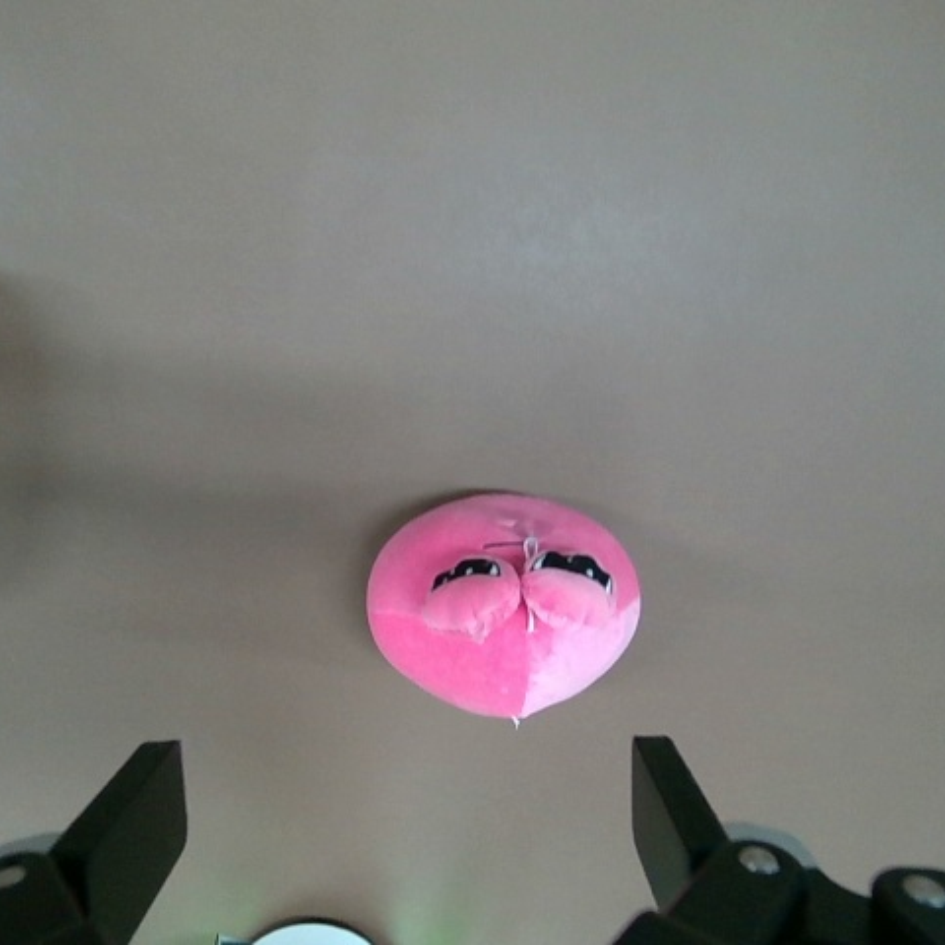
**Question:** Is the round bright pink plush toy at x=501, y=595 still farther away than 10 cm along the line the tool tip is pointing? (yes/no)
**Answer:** Yes.

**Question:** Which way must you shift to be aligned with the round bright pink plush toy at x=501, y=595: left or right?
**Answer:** right

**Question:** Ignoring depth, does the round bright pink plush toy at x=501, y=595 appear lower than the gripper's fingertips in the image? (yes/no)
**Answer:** No.

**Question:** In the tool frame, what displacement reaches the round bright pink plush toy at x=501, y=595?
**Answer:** Right: 3.6 cm, down: 3.5 cm, forward: 25.1 cm.

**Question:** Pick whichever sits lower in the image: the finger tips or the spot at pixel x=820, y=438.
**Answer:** The finger tips.

